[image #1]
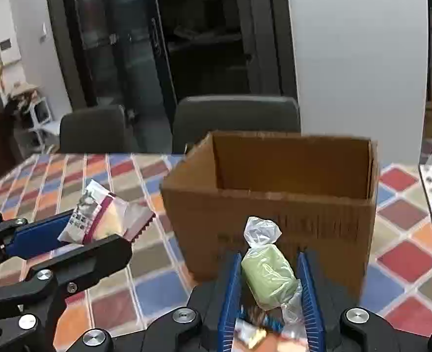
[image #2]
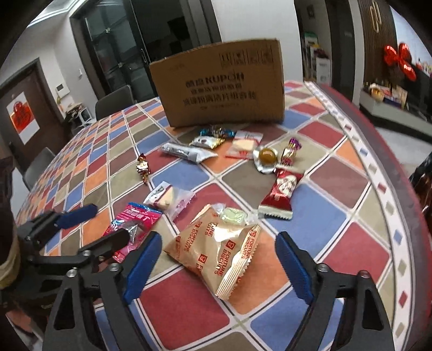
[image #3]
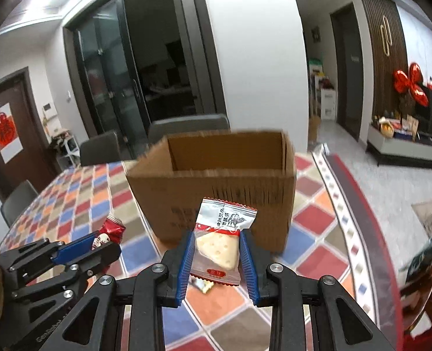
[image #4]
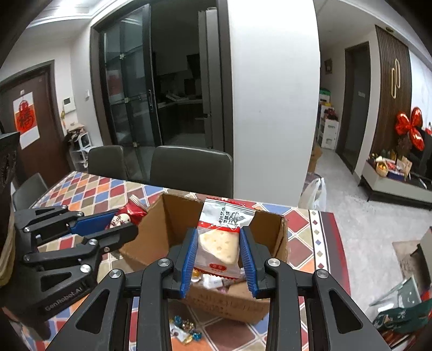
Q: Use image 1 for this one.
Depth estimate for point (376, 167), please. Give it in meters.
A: 0.284 m
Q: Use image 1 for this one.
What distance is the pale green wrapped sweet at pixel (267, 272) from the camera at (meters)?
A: 0.105 m
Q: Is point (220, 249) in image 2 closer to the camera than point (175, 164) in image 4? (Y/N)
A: Y
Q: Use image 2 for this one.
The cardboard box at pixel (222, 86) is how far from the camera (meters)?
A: 0.240 m
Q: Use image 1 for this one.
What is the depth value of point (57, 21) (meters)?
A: 1.665 m
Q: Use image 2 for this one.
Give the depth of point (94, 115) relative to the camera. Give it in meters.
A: 1.595 m
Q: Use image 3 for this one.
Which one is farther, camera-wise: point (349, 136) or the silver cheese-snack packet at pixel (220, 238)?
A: point (349, 136)
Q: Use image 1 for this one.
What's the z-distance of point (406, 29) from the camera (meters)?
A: 0.943 m
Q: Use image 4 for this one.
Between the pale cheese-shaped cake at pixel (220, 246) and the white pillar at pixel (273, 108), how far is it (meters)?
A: 1.094 m
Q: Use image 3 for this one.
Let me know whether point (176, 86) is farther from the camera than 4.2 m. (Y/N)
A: N
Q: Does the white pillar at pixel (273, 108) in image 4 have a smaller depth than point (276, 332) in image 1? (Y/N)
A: N
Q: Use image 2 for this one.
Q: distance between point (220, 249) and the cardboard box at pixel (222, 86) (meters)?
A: 0.246 m
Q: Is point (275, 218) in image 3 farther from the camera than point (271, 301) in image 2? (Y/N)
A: Y
